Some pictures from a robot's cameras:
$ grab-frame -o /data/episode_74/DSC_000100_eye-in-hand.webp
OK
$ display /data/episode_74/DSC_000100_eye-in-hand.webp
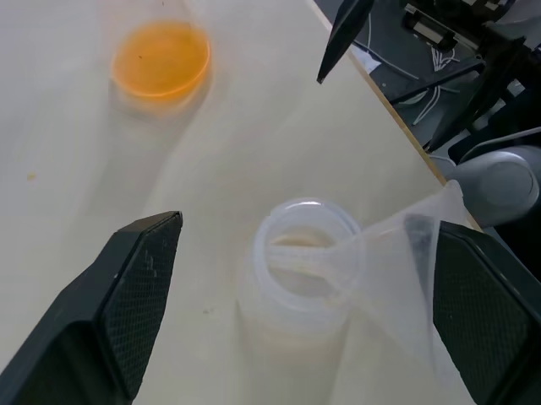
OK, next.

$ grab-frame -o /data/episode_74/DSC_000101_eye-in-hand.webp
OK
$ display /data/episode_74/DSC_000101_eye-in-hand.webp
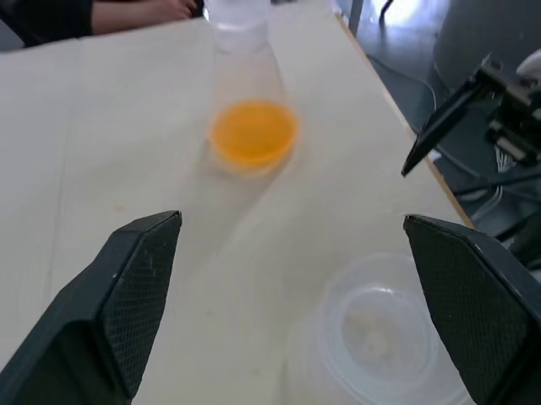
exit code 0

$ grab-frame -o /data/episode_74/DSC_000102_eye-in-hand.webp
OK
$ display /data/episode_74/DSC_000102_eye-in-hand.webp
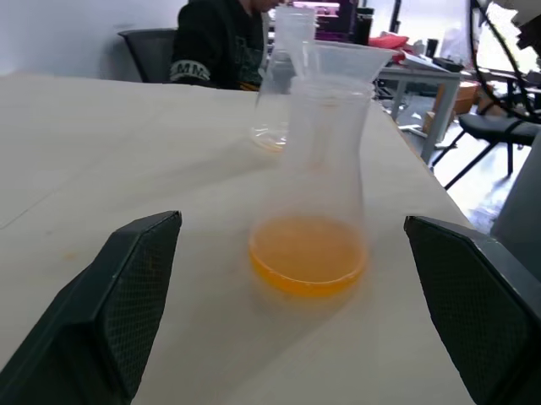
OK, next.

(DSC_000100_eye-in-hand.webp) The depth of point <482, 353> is 69 millimeters.
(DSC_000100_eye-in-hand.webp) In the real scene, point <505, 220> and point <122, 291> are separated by 496 millimeters, point to point.
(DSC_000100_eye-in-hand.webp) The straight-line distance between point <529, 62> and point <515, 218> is 302 millimeters.
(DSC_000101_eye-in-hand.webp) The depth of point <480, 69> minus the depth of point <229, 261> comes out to -120 millimeters.
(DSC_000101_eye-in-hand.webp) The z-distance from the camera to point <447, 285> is 80 millimeters.
